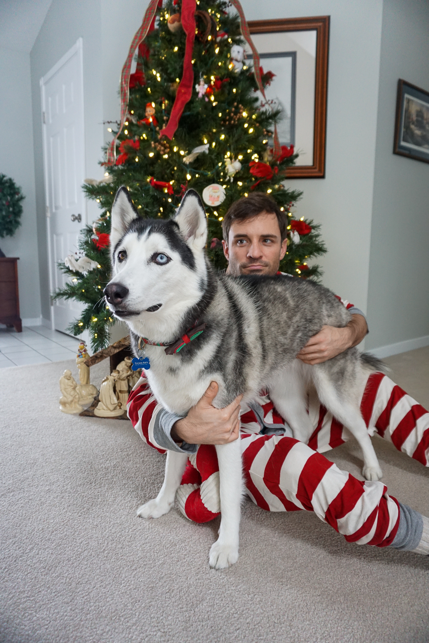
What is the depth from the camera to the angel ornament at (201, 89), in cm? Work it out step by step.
Opposite edges: (207, 85), (198, 97)
Actual size across the line of sight: about 8.8 cm
Size in the image = sqrt((207 - 198)^2 + (97 - 85)^2) = 15 px
Focal length: about 390 px
Depth = focal length * actual size / size in the image = 390 * 8.8 / 15 = 228.8 cm
